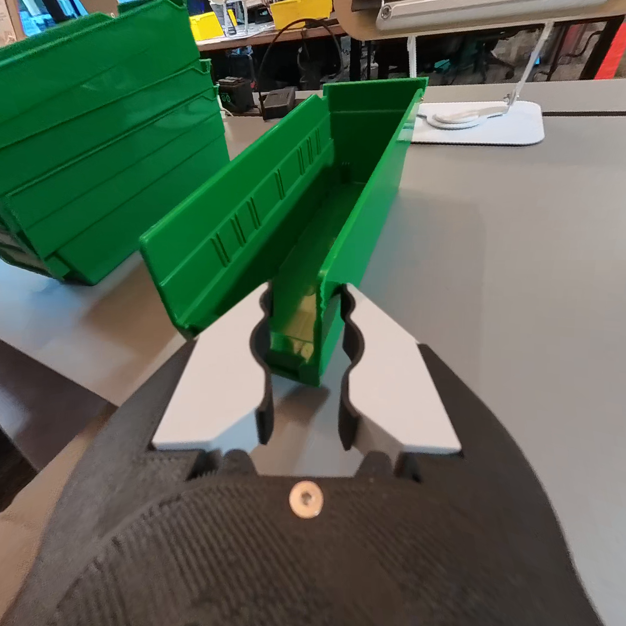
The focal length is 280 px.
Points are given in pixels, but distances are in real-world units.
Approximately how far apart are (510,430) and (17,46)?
1.653ft

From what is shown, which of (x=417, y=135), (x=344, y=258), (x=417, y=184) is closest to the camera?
(x=344, y=258)

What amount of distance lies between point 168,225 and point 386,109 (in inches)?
10.31

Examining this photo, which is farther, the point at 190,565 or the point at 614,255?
the point at 614,255

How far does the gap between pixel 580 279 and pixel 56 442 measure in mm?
897

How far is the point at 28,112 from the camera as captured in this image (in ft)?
0.654

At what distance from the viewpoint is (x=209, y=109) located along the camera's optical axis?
350 mm

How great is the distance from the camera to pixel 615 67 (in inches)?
78.29

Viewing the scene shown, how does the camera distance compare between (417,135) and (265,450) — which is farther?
(417,135)

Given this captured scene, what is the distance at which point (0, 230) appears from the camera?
0.716ft

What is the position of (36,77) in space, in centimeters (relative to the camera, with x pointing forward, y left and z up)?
(19.8, 20.5, 17.5)

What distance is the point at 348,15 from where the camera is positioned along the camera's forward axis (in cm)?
33.6

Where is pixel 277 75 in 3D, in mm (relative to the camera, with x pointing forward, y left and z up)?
(1798, 235, 1576)

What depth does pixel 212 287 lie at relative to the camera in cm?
18.6

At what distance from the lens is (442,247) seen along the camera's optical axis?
10.27 inches

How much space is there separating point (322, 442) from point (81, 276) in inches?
11.17

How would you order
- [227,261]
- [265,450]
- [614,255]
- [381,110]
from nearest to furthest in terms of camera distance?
1. [265,450]
2. [227,261]
3. [614,255]
4. [381,110]

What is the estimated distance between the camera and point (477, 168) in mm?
341

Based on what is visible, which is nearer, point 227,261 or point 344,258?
point 344,258

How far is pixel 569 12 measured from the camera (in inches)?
10.47

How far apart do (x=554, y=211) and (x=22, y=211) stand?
1.539 feet

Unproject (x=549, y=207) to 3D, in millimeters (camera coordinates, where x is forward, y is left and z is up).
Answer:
(279, -236, 106)

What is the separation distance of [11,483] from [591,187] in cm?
152.5
